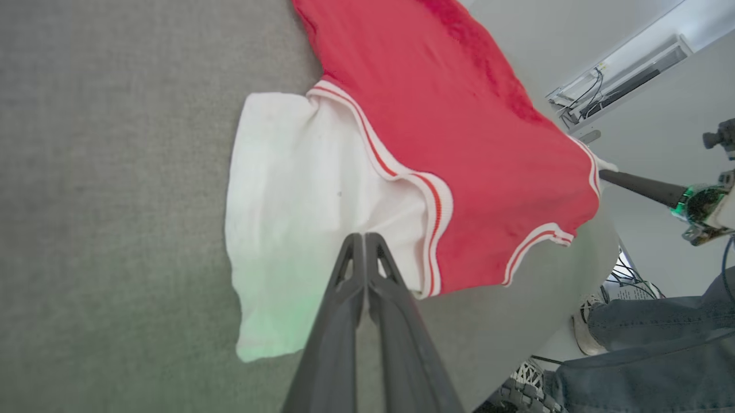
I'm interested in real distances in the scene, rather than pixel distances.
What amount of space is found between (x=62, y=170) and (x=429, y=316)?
20.4 centimetres

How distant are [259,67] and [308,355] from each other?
0.582 ft

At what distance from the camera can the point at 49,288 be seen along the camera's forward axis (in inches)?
3.96

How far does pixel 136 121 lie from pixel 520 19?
1054 mm

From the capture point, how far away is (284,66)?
19.0 cm

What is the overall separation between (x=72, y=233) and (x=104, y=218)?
0.012m

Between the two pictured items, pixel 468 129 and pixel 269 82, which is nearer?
pixel 269 82

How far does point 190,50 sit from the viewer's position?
162 mm

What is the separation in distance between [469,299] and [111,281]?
20.8cm

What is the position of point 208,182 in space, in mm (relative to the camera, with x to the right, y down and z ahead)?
(-78, -7, 140)

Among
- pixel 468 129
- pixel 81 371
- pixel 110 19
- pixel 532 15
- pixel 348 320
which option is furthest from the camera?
pixel 532 15

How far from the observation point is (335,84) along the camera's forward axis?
0.190 m

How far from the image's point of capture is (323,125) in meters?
0.174

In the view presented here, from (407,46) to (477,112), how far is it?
0.301ft

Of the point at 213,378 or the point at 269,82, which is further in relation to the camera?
the point at 269,82

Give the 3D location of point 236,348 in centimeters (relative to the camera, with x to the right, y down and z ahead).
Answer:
(-5.8, 6.9, 12.6)

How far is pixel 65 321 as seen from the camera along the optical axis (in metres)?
0.100

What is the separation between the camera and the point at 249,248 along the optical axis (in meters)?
0.135

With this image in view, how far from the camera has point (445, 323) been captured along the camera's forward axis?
0.626 feet

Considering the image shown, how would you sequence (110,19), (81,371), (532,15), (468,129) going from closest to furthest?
(81,371), (110,19), (468,129), (532,15)

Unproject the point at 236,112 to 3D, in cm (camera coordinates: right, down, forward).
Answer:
(-7.3, -4.8, 16.0)

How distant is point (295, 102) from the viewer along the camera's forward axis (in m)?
0.172
